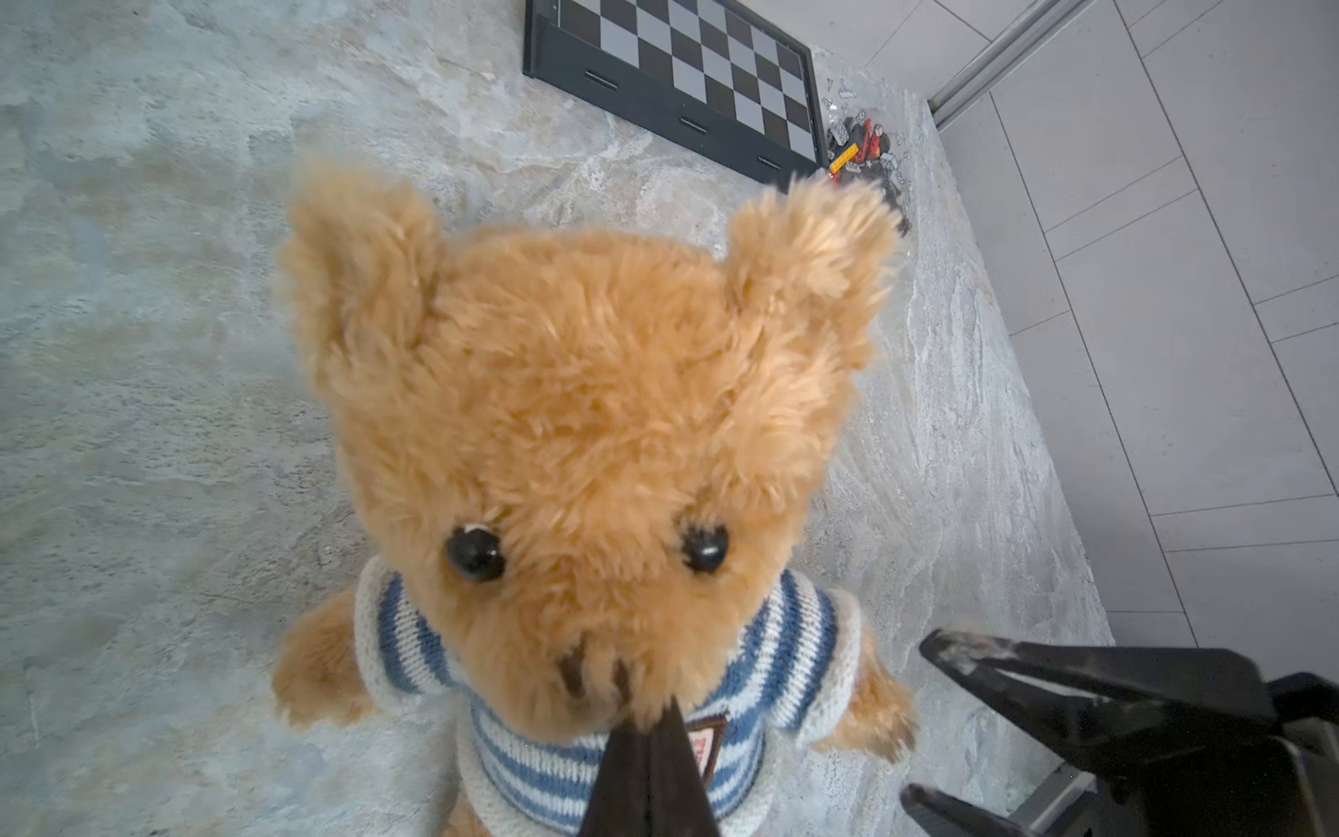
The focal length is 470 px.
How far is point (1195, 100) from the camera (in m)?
0.479
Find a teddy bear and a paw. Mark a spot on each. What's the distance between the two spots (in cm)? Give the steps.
Teddy bear: pixel (588, 396), depth ≈ 8.1 cm
Paw: pixel (318, 684), depth ≈ 13.8 cm
Offset in the image plane ≈ 11.4 cm
Depth offset = 13.8 − 8.1 = 5.7 cm
Straight-line distance = √(offset in the image plane² + depth offset²) = √(11.4² + 5.7²) = 12.7 cm
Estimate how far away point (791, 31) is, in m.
0.525
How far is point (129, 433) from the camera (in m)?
0.179
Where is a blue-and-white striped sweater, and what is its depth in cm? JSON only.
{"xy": [778, 699], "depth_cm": 14.0}
